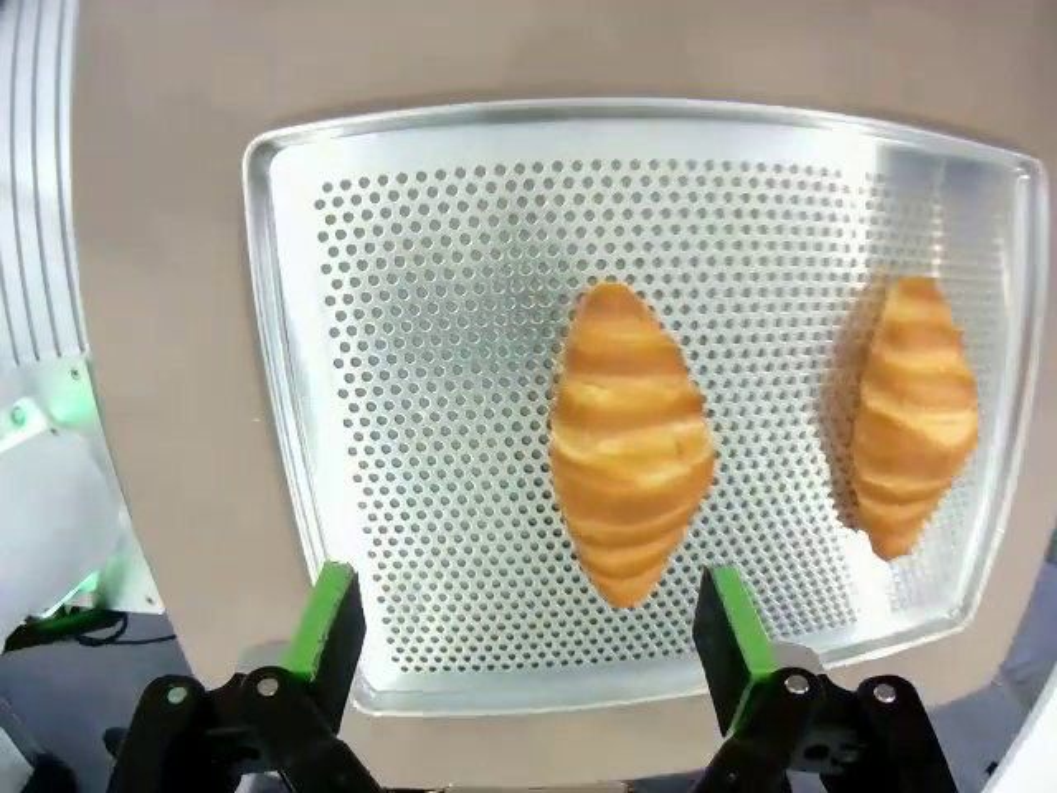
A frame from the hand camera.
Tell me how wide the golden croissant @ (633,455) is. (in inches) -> 2.5 in
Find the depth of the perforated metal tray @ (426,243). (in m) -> 0.243 m
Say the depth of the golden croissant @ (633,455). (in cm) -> 22.2 cm
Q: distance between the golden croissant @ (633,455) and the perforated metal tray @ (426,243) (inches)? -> 4.8 in
